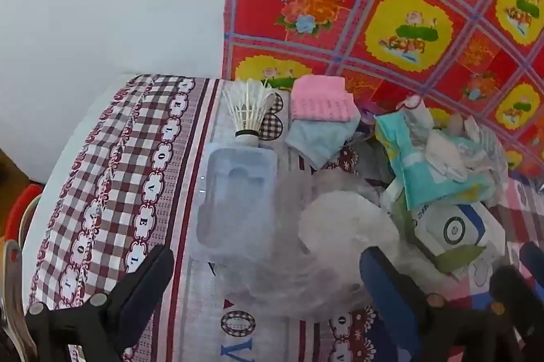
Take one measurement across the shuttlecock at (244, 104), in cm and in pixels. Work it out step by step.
Actual size ~ 6.2 cm
Edges: (235, 130), (254, 79)
Apparent size = sqrt((254 - 235)**2 + (130 - 79)**2) = 54 px
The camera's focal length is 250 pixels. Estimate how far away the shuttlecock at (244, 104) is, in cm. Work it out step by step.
Depth = focal length * actual size / apparent size = 250 * 6.2 / 54 = 28.7 cm
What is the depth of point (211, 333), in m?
0.185
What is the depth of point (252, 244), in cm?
21.4
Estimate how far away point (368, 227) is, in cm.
22.3
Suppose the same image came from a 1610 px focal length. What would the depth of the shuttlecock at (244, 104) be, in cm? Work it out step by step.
Depth = focal length * actual size / apparent size = 1610 * 6.2 / 54 = 184.9 cm
